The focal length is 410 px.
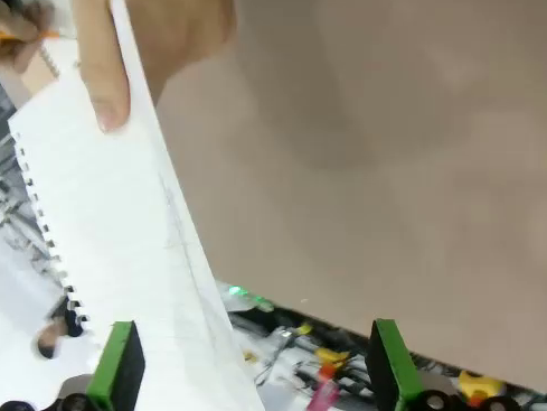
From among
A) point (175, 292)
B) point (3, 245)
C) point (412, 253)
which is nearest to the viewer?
point (175, 292)

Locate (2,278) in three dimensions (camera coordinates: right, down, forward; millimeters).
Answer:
(-1790, 444, 2239)

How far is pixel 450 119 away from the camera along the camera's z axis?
0.733 feet

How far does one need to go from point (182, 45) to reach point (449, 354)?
0.442m

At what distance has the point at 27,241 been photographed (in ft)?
7.401

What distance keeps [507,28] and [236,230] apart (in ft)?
1.226

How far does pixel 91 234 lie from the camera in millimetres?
183

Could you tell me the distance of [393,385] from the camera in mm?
102

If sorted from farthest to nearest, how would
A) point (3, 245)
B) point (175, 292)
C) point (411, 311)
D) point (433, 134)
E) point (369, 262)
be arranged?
point (3, 245) > point (411, 311) > point (369, 262) > point (433, 134) > point (175, 292)

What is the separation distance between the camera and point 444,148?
241 mm

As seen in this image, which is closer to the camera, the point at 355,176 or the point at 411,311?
the point at 355,176

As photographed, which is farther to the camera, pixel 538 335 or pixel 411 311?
pixel 411 311

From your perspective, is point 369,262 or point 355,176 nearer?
point 355,176

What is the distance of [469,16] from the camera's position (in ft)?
0.564

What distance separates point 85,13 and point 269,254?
37.9 centimetres

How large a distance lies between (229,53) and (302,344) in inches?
36.03

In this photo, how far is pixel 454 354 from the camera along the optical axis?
16.76 inches

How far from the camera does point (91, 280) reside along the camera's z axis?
0.191m

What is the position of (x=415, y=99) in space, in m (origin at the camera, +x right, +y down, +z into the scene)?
(0.084, -0.064, 0.227)

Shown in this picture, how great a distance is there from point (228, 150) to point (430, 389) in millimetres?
303

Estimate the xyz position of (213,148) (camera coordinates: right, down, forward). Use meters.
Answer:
(-0.057, -0.054, 0.381)

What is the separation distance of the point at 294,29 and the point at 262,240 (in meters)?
0.275

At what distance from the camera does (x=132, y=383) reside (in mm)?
114
